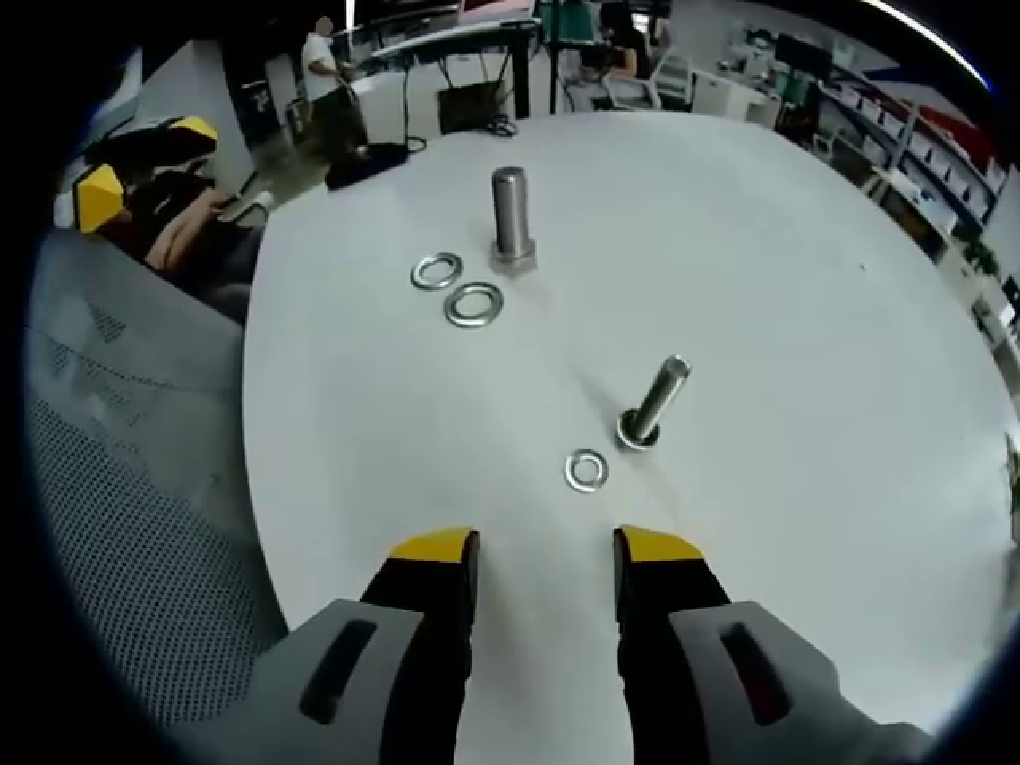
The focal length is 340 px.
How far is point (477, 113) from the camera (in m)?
1.60
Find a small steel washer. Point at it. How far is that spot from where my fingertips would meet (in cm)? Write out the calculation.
Where the fingertips would meet: pixel (562, 519), depth ≈ 12.8 cm
Small steel washer: pixel (582, 485), depth ≈ 14.2 cm
Forward = object depth − fingertip depth = 14.2 − 12.8 = 1.4 cm
Right of the fingertips ≈ 1.0 cm
Down from the fingertips ≈ -1.0 cm
Distance = √(forward² + right² + down²) = √(1.4² + 1.0² + (-1.0)²) = 2.0 cm
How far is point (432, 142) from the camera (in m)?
0.37
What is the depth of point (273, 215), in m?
0.31
